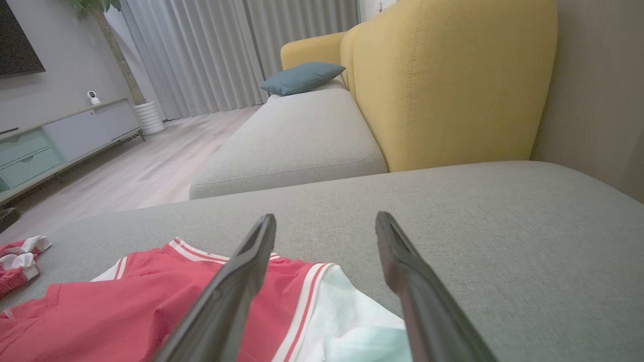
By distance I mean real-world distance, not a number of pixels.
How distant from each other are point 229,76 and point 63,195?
8.274 feet

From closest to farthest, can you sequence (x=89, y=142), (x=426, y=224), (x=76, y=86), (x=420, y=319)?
(x=420, y=319) → (x=426, y=224) → (x=89, y=142) → (x=76, y=86)

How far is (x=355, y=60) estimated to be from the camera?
1267 millimetres

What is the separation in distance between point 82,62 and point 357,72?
3146 millimetres

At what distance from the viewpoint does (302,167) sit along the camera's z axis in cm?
64.2

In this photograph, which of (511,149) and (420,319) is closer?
(420,319)

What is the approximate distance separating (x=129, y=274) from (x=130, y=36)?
14.527ft

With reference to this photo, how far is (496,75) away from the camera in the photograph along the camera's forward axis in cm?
45.6

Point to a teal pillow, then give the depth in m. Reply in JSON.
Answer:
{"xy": [302, 78], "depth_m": 1.600}

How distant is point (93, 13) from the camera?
2488mm

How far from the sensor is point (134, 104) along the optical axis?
9.964 ft

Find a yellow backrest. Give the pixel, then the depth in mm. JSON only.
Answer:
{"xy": [452, 80], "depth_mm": 466}

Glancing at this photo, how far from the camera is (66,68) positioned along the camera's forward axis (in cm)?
233.4

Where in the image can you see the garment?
(151, 311)

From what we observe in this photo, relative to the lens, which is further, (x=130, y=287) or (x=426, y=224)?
(x=426, y=224)

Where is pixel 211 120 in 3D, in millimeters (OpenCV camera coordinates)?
(-1433, -1047, 3204)

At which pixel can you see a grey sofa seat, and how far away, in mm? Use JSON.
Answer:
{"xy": [291, 136], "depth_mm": 766}

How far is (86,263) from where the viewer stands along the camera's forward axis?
366mm

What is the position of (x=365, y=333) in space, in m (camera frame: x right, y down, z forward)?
(0.034, 0.104, 0.193)

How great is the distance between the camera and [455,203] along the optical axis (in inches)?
13.45

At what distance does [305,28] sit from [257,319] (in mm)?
3807
